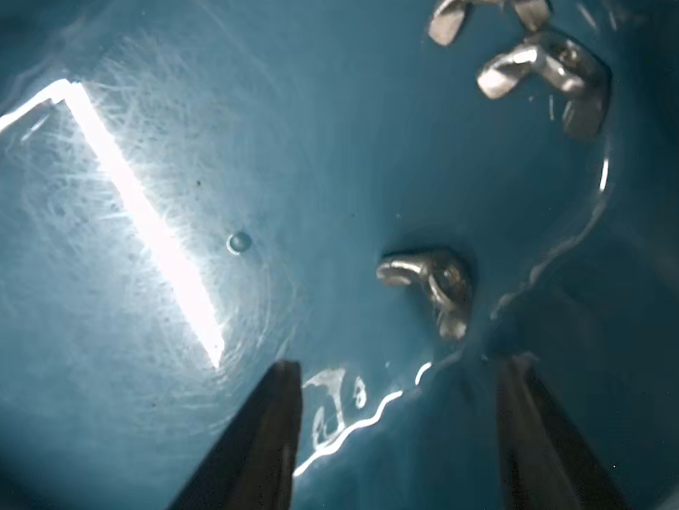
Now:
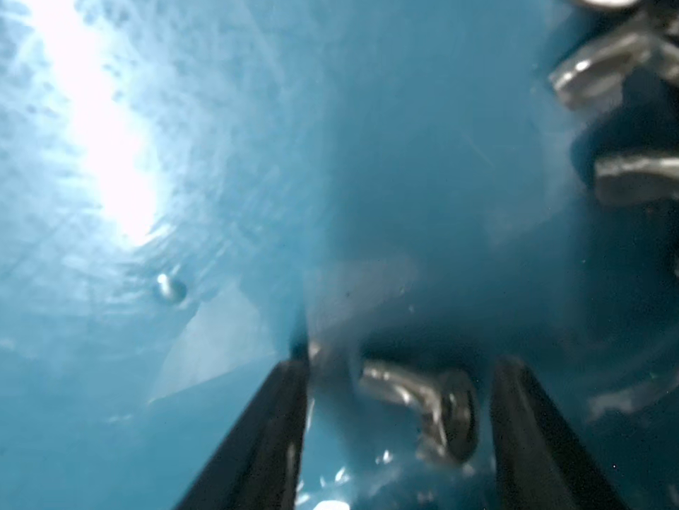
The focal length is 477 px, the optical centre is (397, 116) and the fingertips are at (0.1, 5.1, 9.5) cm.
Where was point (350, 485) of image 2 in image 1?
[399, 375]
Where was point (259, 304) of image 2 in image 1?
[296, 237]
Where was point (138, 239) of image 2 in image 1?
[212, 210]
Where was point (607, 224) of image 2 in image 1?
[508, 114]
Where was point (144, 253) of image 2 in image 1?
[218, 219]
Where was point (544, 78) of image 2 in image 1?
[425, 32]
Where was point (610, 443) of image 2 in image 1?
[563, 273]
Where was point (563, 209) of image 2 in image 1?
[469, 111]
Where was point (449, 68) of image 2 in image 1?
[367, 44]
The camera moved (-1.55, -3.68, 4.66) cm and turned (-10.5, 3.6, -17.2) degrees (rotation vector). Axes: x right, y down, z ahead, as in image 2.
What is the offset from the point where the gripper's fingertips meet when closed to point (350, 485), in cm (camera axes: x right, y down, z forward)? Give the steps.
In image 1: (399, 375)
Lens distortion: small
With the camera's turn undone = (399, 375) rotated by (10.5, -3.6, 17.2) degrees = (311, 259)
Shift in y = 259 - 485 = -226 px
Pixels from centre = 259 - 116 = 143 px
Depth = (focal length × move down - pixels from centre × move ahead) / shift = (477 × (-3.68) - 143 × 4.66) / (-226) = (-1755.36 - 666.38) / (-226) = -2421.74 / (-226) = 10.7 cm
Right of the camera ≈ -1.1 cm
Down from the camera ≈ 7.7 cm
From the fingertips = (right, down, depth) - fingertips = (-1.1, 7.7, 10.7) - (0.1, 5.1, 9.5) = (-1.2, 2.6, 1.2) cm
Between the fingers? no
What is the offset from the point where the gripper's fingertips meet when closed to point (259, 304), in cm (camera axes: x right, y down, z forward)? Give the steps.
In image 1: (296, 237)
Lens distortion: small
With the camera's turn undone = (296, 237) rotated by (10.5, -3.6, 17.2) degrees = (249, 111)
Shift in y = 111 - 304 = -193 px
Pixels from centre = 111 - 116 = -5 px
Depth = (focal length × move down - pixels from centre × move ahead) / shift = (477 × (-3.68) - (-5) × 4.66) / (-193) = (-1755.36 - (-23.3)) / (-193) = -1732.06 / (-193) = 9.0 cm
Right of the camera ≈ -2.6 cm
Down from the camera ≈ 3.3 cm
From the fingertips = (right, down, depth) - fingertips = (-2.6, 3.3, 9.0) - (0.1, 5.1, 9.5) = (-2.7, -1.8, -0.5) cm
Between the fingers? maybe
